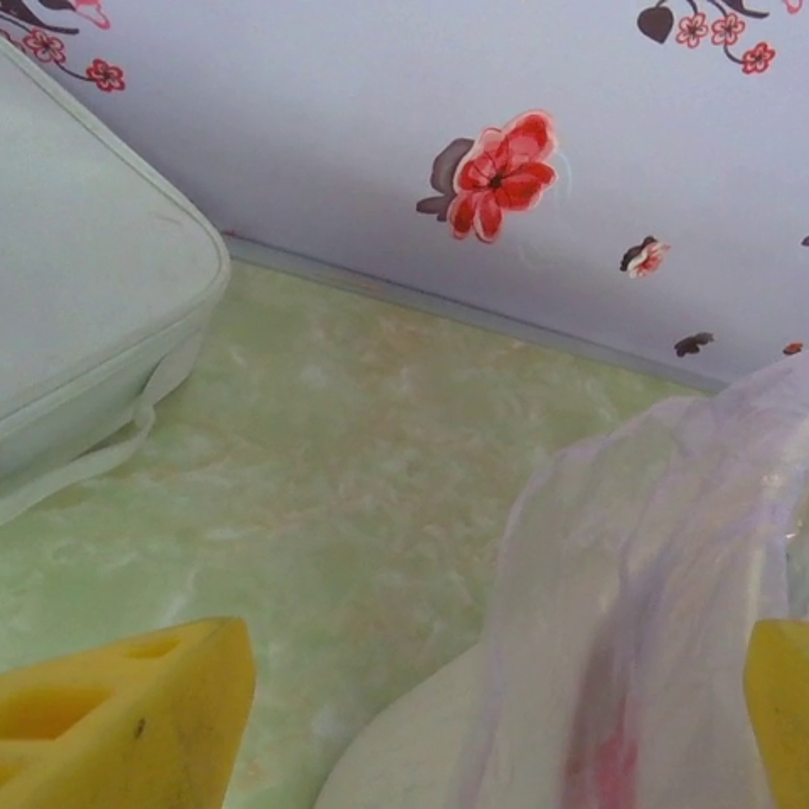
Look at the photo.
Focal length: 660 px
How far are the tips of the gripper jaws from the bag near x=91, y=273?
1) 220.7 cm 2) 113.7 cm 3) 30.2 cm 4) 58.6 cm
3
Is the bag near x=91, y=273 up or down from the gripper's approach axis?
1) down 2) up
1
